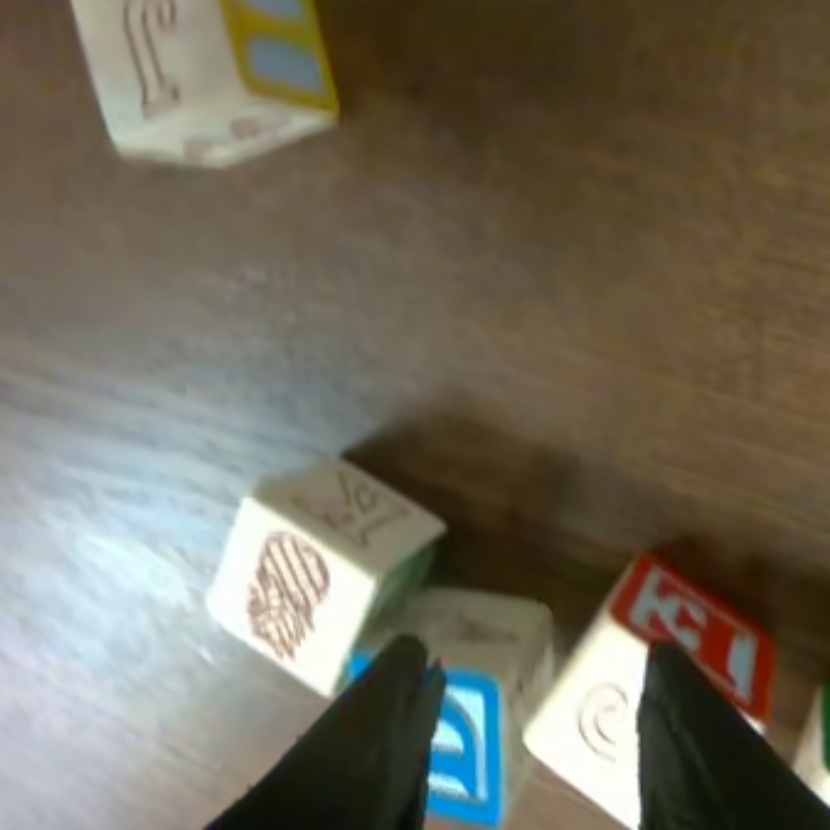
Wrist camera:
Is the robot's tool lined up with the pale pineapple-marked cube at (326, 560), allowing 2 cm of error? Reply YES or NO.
NO

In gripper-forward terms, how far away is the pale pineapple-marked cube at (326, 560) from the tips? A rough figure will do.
Around 5 cm to go.

